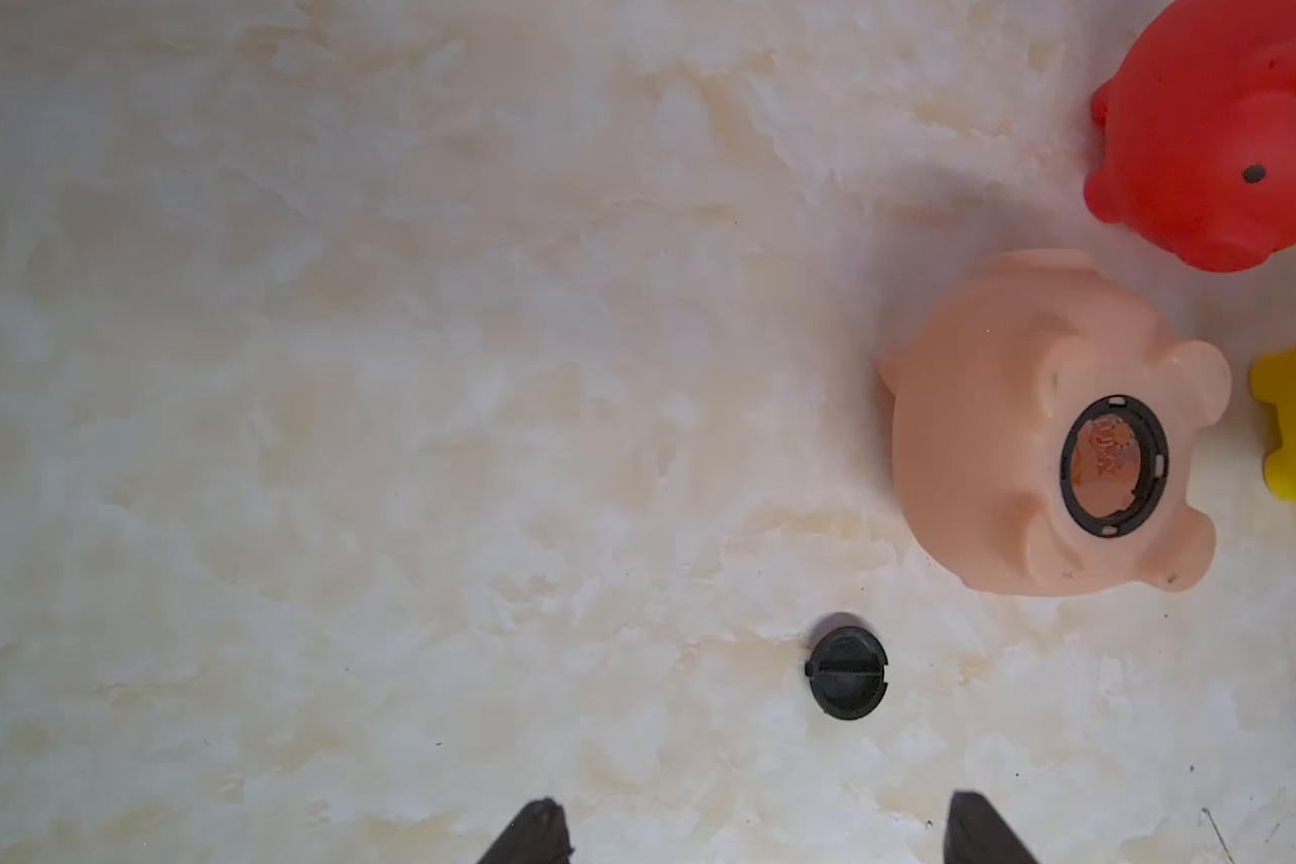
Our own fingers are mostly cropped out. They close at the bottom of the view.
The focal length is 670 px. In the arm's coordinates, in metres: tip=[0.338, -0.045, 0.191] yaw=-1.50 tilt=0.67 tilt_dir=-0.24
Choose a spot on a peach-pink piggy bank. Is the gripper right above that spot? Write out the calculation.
Peach-pink piggy bank: pixel (1058, 399)
Going straight down, the gripper lands at: (641, 671)
Offset right in the image ≈ 0.116 m
Offset up in the image ≈ 0.084 m
Image right, in the arm's axes = (cos(yaw), sin(yaw)) = (cos(-1.50), sin(-1.50)) = (0.071, -0.997)
Image up, in the arm's axes = (-sin(yaw), cos(yaw)) = (0.997, 0.071)
Move = offset right × image right + offset up × image up = 0.116 × (0.071, -0.997) + 0.084 × (0.997, 0.071) = (0.092, -0.110) m
New position = tip + move = (0.338, -0.045) + (0.092, -0.110) = (0.430, -0.155) m
Distance to move = √(0.092² + (-0.110)²) = 0.143 m
Lined up (within 0.02 m)? 0.143 ≥ 0.02, so no
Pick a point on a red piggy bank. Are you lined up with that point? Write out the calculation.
Red piggy bank: pixel (1253, 119)
Going straight down, the gripper lands at: (641, 671)
Offset right in the image ≈ 0.225 m
Offset up in the image ≈ 0.199 m
Image right, in the arm's axes = (cos(yaw), sin(yaw)) = (cos(-1.50), sin(-1.50)) = (0.071, -0.997)
Image up, in the arm's axes = (-sin(yaw), cos(yaw)) = (0.997, 0.071)
Move = offset right × image right + offset up × image up = 0.225 × (0.071, -0.997) + 0.199 × (0.997, 0.071) = (0.214, -0.210) m
New position = tip + move = (0.338, -0.045) + (0.214, -0.210) = (0.552, -0.255) m
Distance to move = √(0.214² + (-0.210)²) = 0.300 m
Lined up (within 0.02 m)? 0.300 ≥ 0.02, so no
